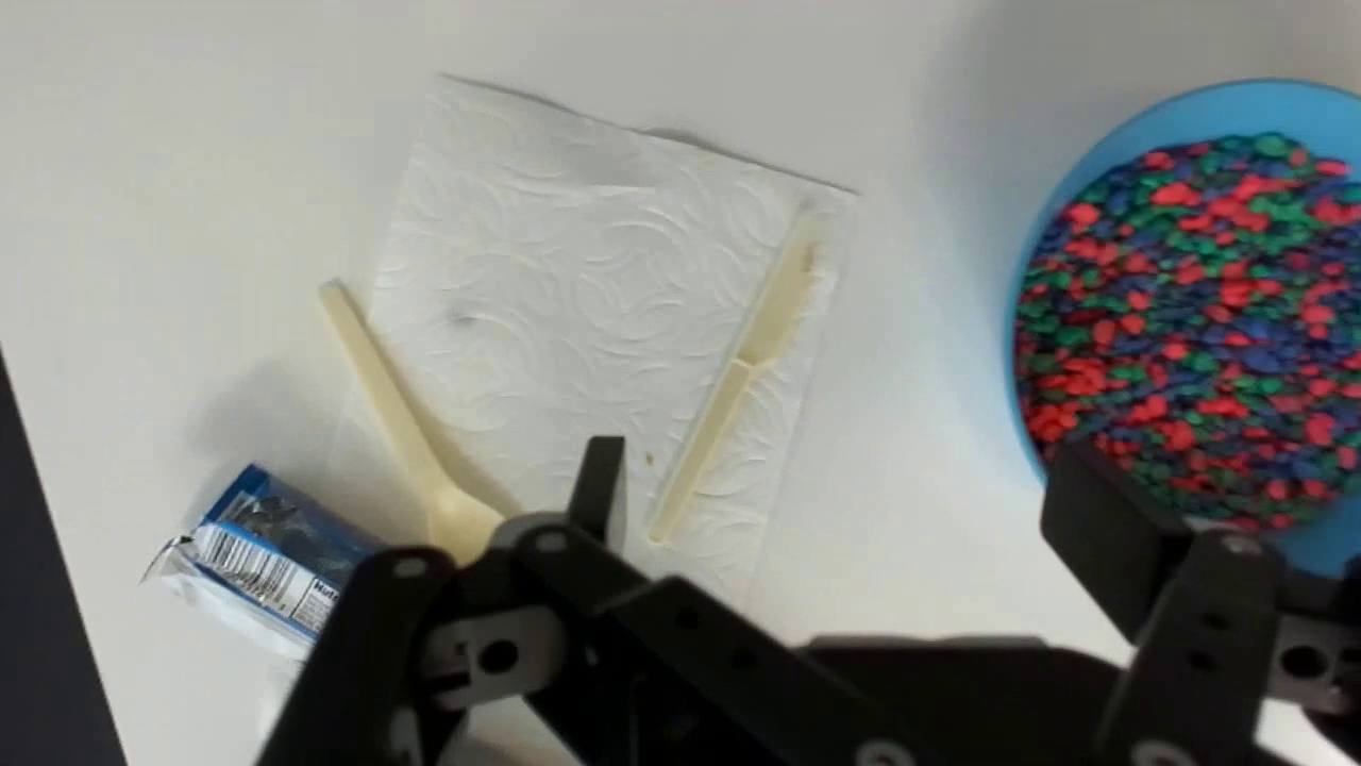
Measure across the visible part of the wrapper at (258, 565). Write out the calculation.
Real span: about 6.0 cm
Opposite edges: (224, 621), (304, 494)
Span in the image = sqrt((304 - 224)^2 + (621 - 494)^2) = 150 px
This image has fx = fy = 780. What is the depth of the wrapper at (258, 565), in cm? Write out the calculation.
Depth = focal length * real span / span in the image = 780 * 6.0 / 150 = 31.2 cm
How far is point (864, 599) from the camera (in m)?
0.328
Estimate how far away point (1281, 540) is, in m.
0.285
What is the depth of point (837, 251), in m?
0.321
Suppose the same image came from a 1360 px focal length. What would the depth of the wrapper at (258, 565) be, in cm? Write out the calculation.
Depth = focal length * real span / span in the image = 1360 * 6.0 / 150 = 54.4 cm
